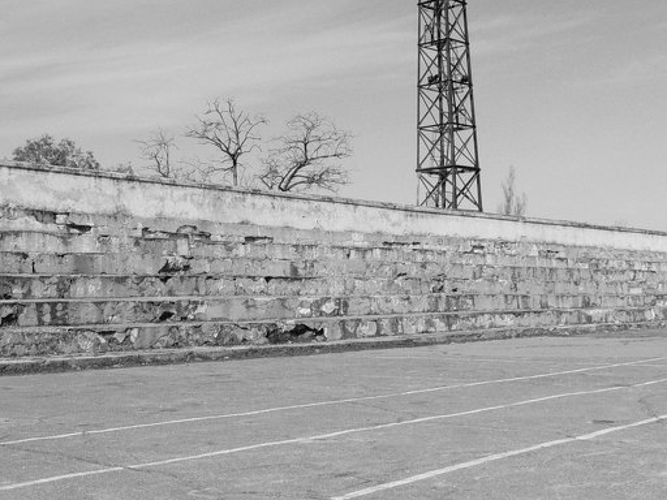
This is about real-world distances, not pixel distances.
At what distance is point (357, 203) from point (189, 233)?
572 cm

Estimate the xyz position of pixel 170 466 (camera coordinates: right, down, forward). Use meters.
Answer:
(-1.08, 1.41, 6.22)

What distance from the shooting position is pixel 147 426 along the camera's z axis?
26.4 ft

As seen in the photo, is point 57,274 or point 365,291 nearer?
point 57,274

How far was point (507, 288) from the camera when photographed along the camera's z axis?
83.5 ft

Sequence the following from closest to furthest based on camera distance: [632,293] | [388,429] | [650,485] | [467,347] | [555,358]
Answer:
[650,485], [388,429], [555,358], [467,347], [632,293]

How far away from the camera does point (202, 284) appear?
56.8 feet

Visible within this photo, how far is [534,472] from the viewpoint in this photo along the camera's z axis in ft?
20.3

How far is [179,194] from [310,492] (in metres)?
13.2

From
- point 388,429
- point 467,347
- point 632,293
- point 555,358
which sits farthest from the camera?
point 632,293

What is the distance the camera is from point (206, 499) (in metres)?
5.30

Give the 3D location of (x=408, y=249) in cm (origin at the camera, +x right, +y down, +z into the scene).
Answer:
(178, -4, 2325)

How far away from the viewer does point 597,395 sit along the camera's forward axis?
1063 cm

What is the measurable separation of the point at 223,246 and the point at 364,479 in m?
12.6

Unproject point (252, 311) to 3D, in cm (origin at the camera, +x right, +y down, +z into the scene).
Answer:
(-154, 115, 1770)

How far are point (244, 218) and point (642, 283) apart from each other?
17727 mm

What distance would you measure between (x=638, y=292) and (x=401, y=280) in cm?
1251

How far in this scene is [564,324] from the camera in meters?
26.8

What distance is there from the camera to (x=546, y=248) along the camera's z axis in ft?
95.3

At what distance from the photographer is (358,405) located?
31.6 feet

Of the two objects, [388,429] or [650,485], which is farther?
[388,429]

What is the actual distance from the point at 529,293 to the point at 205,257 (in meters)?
11.4

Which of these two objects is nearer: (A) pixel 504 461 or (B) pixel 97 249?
(A) pixel 504 461
